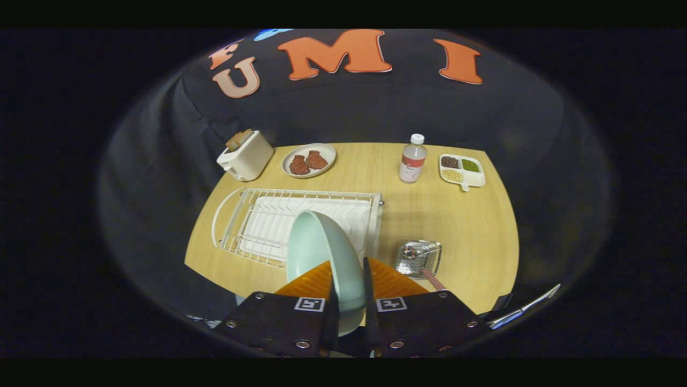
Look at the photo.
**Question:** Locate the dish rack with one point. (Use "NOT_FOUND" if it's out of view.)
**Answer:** (x=276, y=223)

